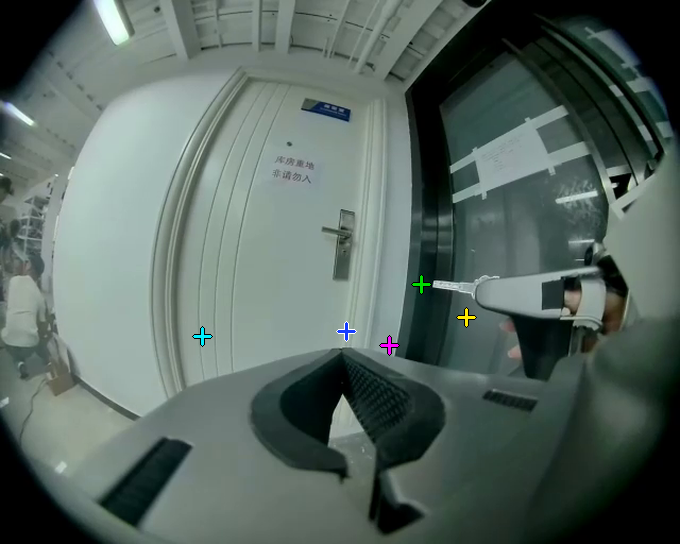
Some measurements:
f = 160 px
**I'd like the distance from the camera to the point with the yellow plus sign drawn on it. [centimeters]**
The distance from the camera to the point with the yellow plus sign drawn on it comes out to 58.8 cm.

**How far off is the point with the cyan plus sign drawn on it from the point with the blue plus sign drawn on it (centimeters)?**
The Euclidean distance from the point with the blue plus sign drawn on it to the point with the cyan plus sign drawn on it measures 68.0 cm.

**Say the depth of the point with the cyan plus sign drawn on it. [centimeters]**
The distance between the lens and the point with the cyan plus sign drawn on it is 56.1 cm.

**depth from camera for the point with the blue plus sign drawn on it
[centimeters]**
From the lens, the point with the blue plus sign drawn on it is about 74.0 cm away.

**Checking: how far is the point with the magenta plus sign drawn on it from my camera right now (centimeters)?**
Along the camera's viewing axis, the point with the magenta plus sign drawn on it is 78.5 cm out.

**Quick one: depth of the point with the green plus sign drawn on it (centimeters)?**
The distance between the lens and the point with the green plus sign drawn on it is 74.5 cm.

